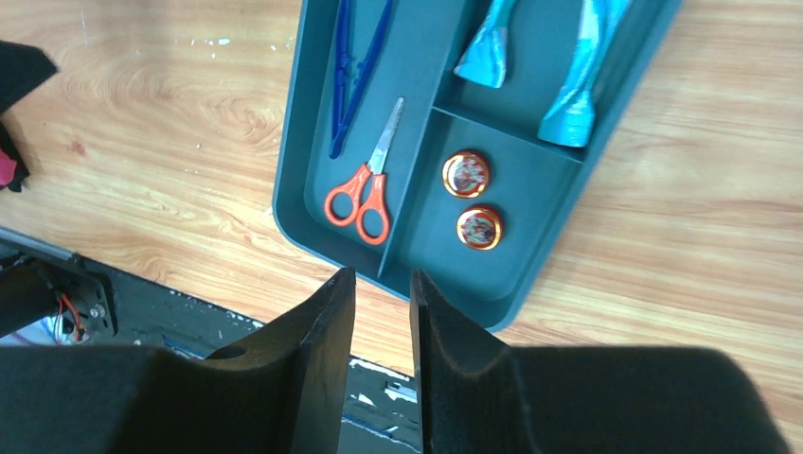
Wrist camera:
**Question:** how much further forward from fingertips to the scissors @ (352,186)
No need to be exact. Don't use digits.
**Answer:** Four inches

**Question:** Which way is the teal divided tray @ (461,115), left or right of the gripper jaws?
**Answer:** Right

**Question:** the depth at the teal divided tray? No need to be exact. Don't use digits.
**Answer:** Eight inches

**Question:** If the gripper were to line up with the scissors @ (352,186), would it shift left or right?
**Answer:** Left

